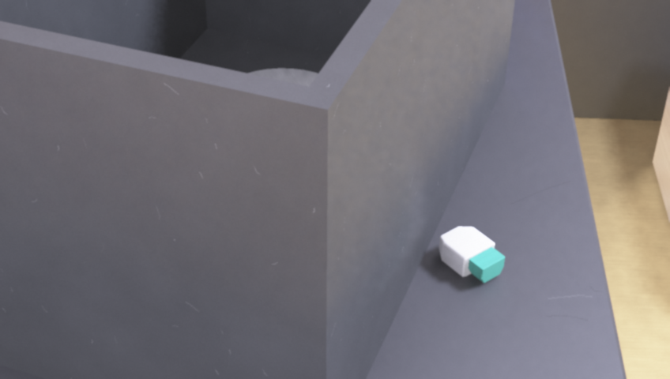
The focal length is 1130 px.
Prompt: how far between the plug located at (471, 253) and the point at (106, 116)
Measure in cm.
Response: 21.4

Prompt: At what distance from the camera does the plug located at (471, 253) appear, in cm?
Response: 53.2

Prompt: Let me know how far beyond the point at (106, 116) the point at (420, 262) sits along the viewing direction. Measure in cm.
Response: 16.5

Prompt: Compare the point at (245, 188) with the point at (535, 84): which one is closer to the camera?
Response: point at (245, 188)

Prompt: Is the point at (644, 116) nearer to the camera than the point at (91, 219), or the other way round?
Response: point at (91, 219)

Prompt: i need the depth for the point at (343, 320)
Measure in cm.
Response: 42.4

